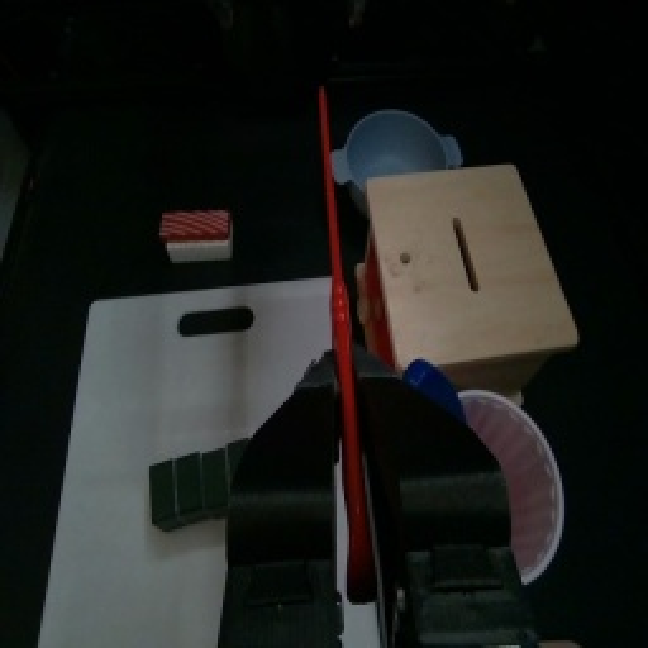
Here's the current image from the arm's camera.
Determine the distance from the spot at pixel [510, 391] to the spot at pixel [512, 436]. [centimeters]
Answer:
The spot at pixel [512, 436] lies at a distance from the spot at pixel [510, 391] of about 6.4 centimeters.
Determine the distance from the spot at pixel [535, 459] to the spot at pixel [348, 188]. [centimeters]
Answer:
The spot at pixel [348, 188] lies at a distance from the spot at pixel [535, 459] of about 29.4 centimeters.
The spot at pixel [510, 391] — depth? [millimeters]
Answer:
From where the picture was taken, the spot at pixel [510, 391] is about 367 millimeters away.
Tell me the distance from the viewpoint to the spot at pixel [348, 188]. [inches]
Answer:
From the viewpoint of this photo, the spot at pixel [348, 188] is 18.5 inches away.
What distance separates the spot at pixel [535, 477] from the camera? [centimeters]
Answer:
Looking through the camera, the spot at pixel [535, 477] is about 30.0 centimeters away.
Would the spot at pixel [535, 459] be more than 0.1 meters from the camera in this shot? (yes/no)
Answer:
Yes.
